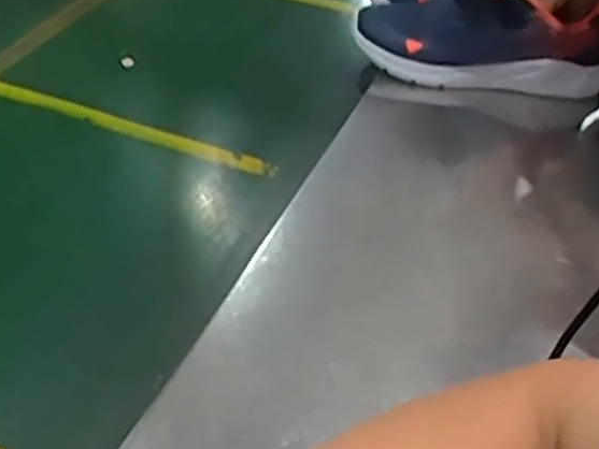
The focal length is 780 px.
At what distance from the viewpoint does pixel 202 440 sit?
49.9 cm

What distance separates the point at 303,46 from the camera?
910mm

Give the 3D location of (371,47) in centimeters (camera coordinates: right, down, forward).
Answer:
(7.8, -19.1, 83.7)

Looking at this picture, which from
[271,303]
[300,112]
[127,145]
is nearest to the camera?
[271,303]

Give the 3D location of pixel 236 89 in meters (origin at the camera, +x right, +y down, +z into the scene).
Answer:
(-0.082, -0.174, 0.997)

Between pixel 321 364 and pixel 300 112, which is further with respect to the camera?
pixel 300 112

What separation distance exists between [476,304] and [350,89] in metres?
0.39

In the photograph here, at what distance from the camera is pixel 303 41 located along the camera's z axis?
90.6cm

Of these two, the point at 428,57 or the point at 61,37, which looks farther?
the point at 61,37

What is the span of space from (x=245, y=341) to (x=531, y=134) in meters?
0.44

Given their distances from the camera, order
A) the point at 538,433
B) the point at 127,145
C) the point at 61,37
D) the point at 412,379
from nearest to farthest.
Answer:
1. the point at 538,433
2. the point at 412,379
3. the point at 127,145
4. the point at 61,37

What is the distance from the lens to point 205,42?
3.304ft

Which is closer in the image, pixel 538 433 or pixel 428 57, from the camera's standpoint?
pixel 538 433

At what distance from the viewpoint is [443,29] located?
2.696ft

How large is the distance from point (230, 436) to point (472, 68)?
0.48 metres

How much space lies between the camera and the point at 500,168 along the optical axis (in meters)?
0.76

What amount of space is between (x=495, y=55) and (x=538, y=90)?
5.8 centimetres

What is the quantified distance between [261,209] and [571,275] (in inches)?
11.17

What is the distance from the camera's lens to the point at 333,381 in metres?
0.53

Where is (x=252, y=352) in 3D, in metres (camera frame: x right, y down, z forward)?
(-0.034, 0.091, 0.552)

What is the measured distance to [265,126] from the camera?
997 millimetres

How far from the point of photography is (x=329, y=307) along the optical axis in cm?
56.5

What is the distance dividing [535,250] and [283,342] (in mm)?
217
